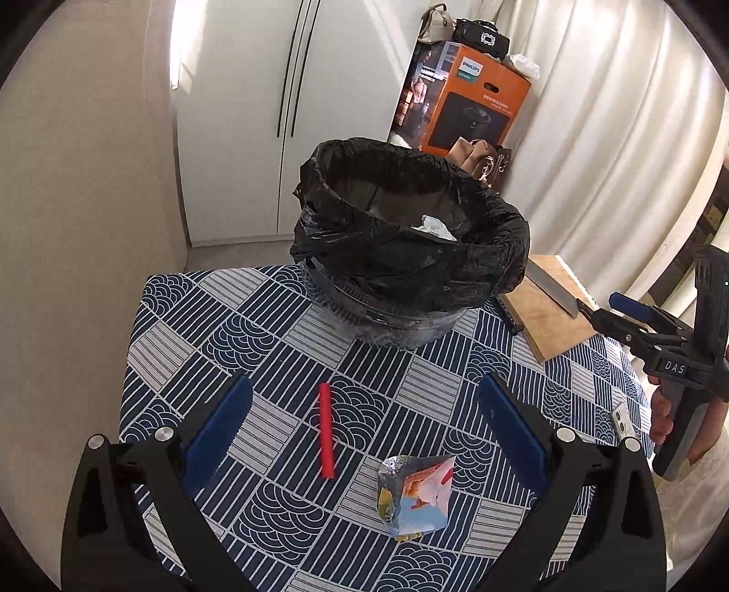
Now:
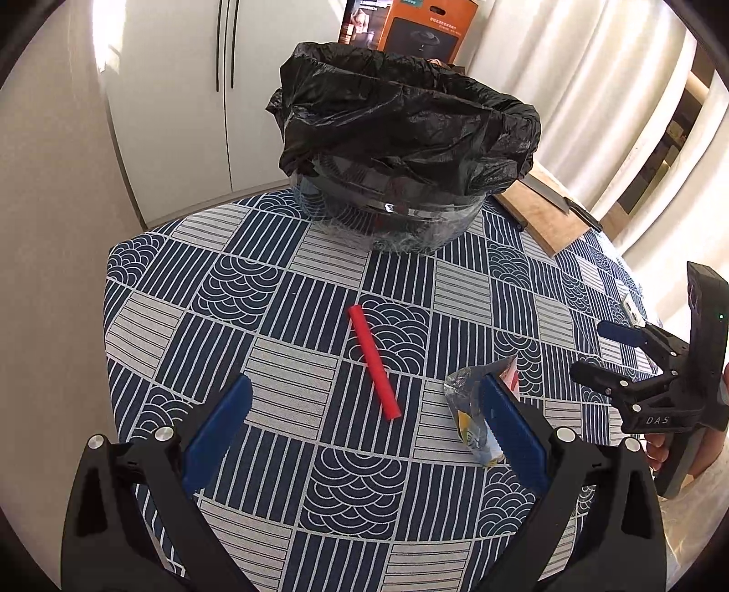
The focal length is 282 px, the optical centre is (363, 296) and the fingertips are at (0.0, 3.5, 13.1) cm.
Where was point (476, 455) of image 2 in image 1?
[388, 528]
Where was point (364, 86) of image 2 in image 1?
[347, 213]
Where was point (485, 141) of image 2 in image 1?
[448, 270]
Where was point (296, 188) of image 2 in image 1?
[303, 273]
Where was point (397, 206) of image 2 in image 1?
[372, 311]
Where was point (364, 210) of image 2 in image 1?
[348, 307]
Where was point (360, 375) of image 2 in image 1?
[312, 437]
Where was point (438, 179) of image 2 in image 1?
[399, 300]
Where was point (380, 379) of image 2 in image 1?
[326, 445]
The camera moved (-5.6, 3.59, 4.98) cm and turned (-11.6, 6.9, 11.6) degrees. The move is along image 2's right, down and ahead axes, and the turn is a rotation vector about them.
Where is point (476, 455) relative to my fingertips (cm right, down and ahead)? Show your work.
In image 1: (388, 528)
Lens distortion: noticeable, but triangulation still works here
Corrected for the turn = (388, 528) rotated by (11.6, -6.9, -11.6) degrees = (388, 438)
Shift in x = 388 − 476 = -88 px
Pixels from centre = 388 − 363 = 25 px
Depth = (focal length × move right − pixels from centre × move ahead) / shift = (282 × (-5.6) − 25 × 4.98) / (-88) = (-1579.2 − 124.5) / (-88) = -1703.7 / (-88) = 19.4 cm
Right of the camera ≈ 9.4 cm
Down from the camera ≈ 13.3 cm
From the fingertips = (right, down, depth) − fingertips = (9.4, 13.3, 19.4) − (0.0, 3.5, 13.1) = (9.4, 9.8, 6.3) cm
Between the fingers? no
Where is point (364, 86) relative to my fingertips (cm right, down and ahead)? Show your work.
In image 1: (347, 213)
Lens distortion: noticeable, but triangulation still works here
Corrected for the turn = (347, 213) rotated by (11.6, -6.9, -11.6) degrees = (285, 153)
Shift in x = 285 − 364 = -79 px
Pixels from centre = 285 − 363 = -78 px
Depth = (focal length × move right − pixels from centre × move ahead) / shift = (282 × (-5.6) − (-78) × 4.98) / (-79) = (-1579.2 − (-388.44)) / (-79) = -1190.76 / (-79) = 15.1 cm
Right of the camera ≈ 0.1 cm
Down from the camera ≈ -14.1 cm
From the fingertips = (right, down, depth) − fingertips = (0.1, -14.1, 15.1) − (0.0, 3.5, 13.1) = (0.1, -17.6, 2.0) cm
Between the fingers? no
